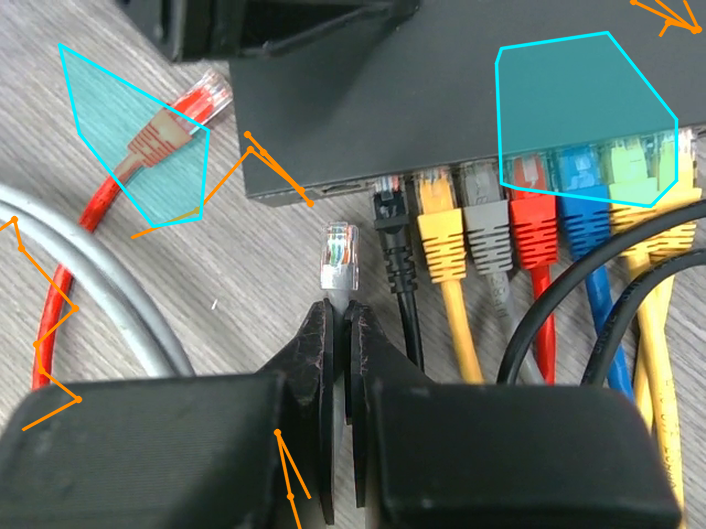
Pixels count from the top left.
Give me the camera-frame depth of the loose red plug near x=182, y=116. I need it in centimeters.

~14.9 centimetres

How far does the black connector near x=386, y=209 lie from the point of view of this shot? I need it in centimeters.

~13.7 centimetres

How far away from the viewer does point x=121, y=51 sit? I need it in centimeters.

~16.4 centimetres

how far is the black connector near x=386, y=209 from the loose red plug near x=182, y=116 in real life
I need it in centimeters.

~7.9 centimetres

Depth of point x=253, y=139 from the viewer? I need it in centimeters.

~13.3 centimetres

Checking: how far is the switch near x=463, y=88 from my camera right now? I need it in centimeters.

~12.4 centimetres

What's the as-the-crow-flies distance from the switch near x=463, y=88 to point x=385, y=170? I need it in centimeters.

~3.2 centimetres

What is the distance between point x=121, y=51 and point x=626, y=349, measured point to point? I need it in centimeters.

~21.2 centimetres

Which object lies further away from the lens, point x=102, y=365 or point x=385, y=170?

point x=102, y=365

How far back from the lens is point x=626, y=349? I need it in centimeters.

~14.2 centimetres

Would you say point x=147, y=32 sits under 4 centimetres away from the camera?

nope

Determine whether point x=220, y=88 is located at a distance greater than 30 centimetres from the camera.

nope

